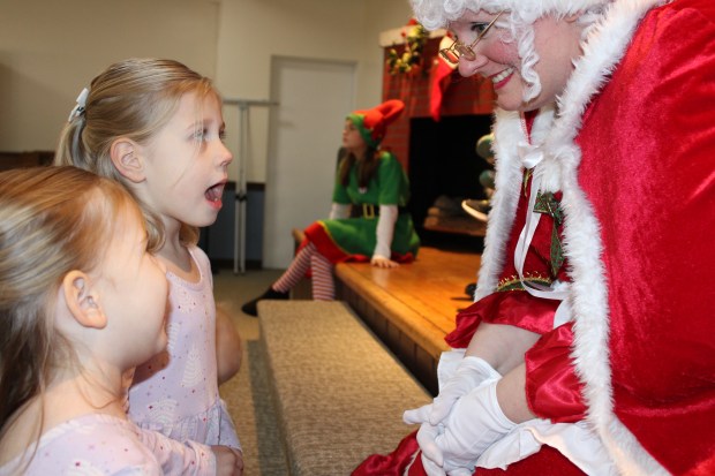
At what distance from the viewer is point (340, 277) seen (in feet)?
11.5

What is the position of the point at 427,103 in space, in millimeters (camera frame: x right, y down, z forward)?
(462, -893, 4500)

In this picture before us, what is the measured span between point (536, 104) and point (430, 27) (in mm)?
223

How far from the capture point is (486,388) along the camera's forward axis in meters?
1.01

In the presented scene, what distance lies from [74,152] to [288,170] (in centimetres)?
522

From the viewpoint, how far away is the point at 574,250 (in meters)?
0.90

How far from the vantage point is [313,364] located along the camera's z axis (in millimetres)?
2141

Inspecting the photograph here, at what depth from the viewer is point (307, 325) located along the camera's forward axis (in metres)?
2.65

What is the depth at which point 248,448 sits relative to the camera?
2.16 metres

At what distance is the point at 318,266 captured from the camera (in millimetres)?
3770

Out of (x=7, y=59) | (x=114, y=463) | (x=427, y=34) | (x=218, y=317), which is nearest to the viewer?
(x=114, y=463)

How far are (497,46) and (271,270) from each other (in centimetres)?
547

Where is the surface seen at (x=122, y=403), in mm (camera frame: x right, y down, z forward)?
(-318, 225, 922)

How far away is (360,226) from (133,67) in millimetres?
2654

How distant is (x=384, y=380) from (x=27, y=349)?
1.31 meters

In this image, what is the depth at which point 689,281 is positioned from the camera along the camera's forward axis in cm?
78

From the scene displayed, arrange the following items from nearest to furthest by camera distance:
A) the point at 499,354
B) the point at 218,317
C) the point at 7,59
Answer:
the point at 499,354 < the point at 218,317 < the point at 7,59

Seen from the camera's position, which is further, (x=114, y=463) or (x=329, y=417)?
(x=329, y=417)

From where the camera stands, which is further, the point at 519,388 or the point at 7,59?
the point at 7,59

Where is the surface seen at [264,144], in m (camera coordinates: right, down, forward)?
(-0.84, -0.84, 6.15)

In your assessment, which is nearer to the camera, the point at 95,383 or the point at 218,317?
the point at 95,383

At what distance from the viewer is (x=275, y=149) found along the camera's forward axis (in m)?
6.30

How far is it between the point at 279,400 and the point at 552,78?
1205mm
